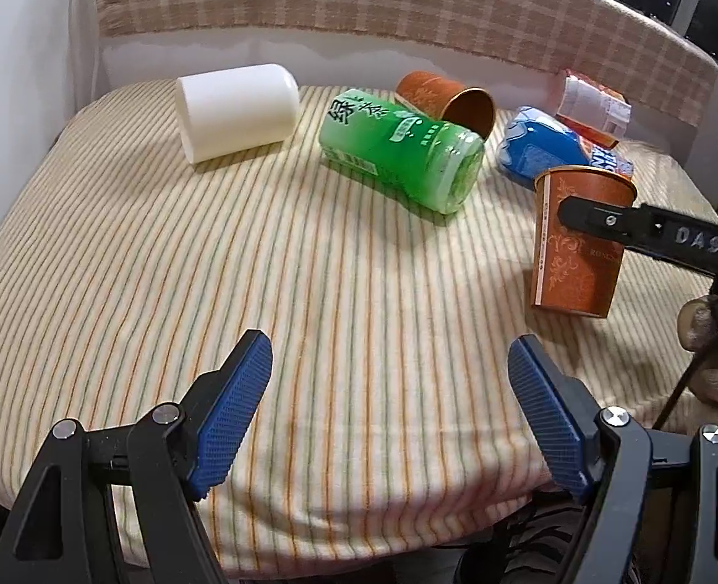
**Report the depth value at the green bottle. A rough figure will do.**
25 cm

**Find the white cylinder and give the pixel.**
(x=237, y=111)

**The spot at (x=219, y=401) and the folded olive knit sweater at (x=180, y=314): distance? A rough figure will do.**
not in the image

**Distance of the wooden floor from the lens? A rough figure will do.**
wooden floor not found

**As seen in the photo, which lies farther from the camera: the striped tablecloth at (x=198, y=281) or the spot at (x=587, y=172)?**
the striped tablecloth at (x=198, y=281)

